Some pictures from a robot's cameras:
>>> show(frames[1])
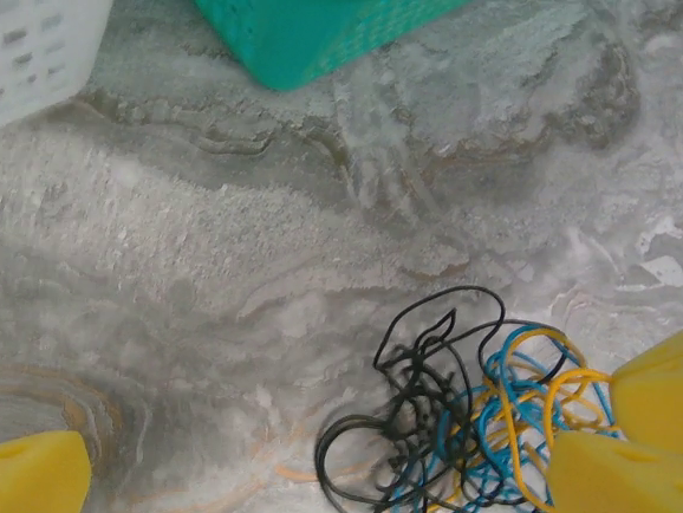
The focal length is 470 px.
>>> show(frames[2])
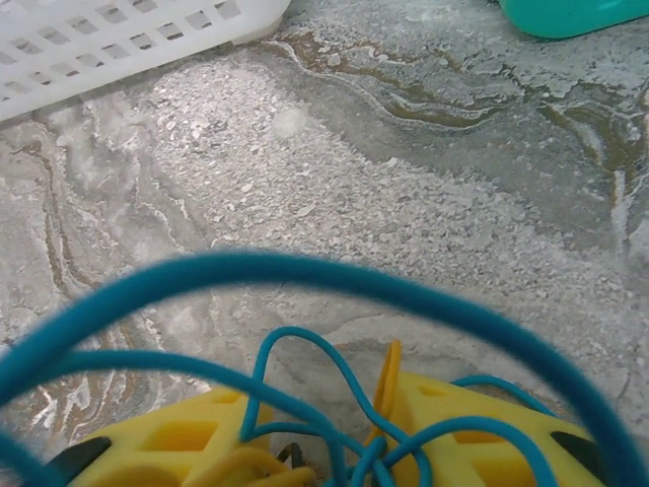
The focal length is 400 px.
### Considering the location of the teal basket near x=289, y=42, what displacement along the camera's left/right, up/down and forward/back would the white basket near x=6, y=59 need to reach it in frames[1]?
Right: 77 millimeters, then up: 32 millimeters, then forward: 52 millimeters

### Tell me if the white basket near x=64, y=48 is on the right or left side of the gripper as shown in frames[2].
Left

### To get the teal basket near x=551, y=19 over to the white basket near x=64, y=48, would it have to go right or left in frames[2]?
Left

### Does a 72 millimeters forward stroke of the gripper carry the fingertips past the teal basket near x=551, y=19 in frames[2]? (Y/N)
Y

